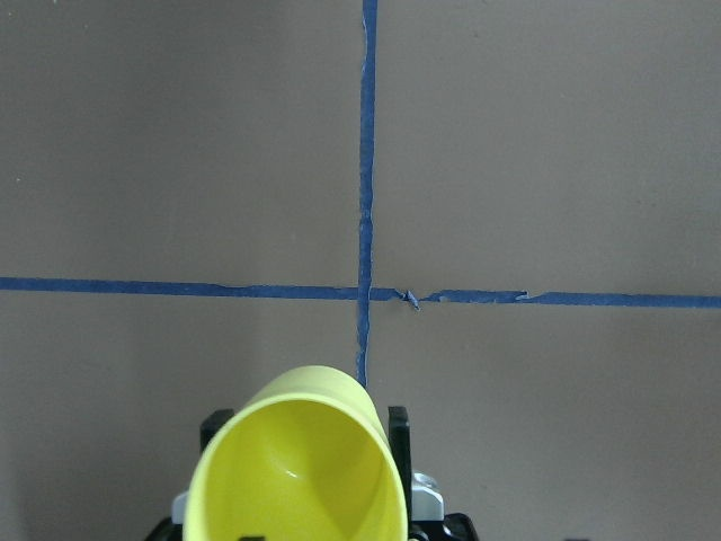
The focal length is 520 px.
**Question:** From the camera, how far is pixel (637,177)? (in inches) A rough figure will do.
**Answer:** I'd estimate 15 inches.

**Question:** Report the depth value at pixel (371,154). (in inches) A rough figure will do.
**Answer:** About 15 inches from the camera.

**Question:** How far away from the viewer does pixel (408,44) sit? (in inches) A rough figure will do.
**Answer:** About 14 inches.

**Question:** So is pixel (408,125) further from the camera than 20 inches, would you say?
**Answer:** no

